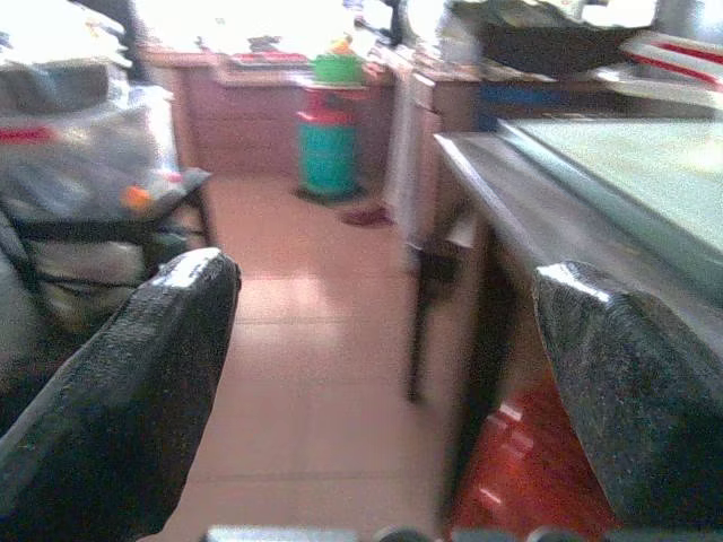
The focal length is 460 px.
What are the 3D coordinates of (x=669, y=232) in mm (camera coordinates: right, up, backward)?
(178, 19, -261)

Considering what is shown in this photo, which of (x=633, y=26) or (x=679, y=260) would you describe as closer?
(x=679, y=260)

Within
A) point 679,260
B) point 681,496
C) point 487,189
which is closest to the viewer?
point 681,496

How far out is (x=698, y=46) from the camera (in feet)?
1.363

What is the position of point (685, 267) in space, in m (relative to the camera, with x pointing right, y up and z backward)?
(0.175, -0.001, -0.244)

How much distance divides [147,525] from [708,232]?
0.285 m

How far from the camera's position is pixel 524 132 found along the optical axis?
48.2cm

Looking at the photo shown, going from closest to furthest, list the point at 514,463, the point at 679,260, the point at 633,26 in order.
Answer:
the point at 679,260, the point at 514,463, the point at 633,26

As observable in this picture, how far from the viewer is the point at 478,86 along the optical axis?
45.52 inches

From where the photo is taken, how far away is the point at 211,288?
0.267ft

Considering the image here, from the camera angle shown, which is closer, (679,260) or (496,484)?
(679,260)

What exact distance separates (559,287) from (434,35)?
4.208 ft

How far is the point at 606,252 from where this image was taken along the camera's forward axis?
268 mm

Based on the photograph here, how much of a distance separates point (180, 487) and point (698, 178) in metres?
0.369

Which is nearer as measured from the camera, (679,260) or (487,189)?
(679,260)

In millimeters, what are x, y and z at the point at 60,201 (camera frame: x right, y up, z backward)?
(-698, 147, -1065)

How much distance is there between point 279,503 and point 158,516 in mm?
931

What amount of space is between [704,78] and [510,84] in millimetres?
764

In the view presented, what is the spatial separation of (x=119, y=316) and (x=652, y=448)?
8.1 cm

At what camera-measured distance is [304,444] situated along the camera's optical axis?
1.009 metres

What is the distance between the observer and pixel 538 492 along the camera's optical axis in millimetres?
425

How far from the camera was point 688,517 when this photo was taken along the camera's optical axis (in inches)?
2.40

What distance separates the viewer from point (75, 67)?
38.54 inches
